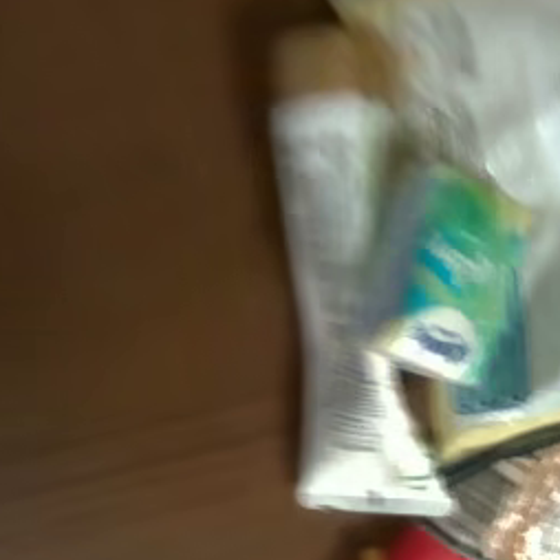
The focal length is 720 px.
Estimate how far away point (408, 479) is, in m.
0.33
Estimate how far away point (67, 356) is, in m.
0.37
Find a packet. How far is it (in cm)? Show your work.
Location: (367, 461)
Opposite edges: (341, 32), (375, 512)
Apparent size = √((375 - 341)² + (512 - 32)²) = 481 px
Physical size ≈ 21.4 cm
Distance from the camera = focal length × physical size / apparent size = 720 × 21.4 / 481 = 32.0 cm
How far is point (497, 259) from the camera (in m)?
0.28
